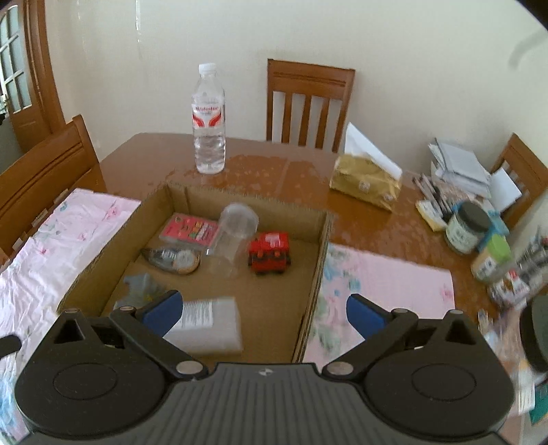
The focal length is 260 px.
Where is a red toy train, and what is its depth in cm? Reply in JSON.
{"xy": [269, 251], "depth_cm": 31.4}
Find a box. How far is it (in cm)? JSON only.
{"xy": [276, 305], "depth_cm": 29.6}
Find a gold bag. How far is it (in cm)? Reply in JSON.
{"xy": [356, 176], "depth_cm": 43.2}
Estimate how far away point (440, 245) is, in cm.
38.4
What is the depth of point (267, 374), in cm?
5.4
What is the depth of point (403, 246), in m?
0.38
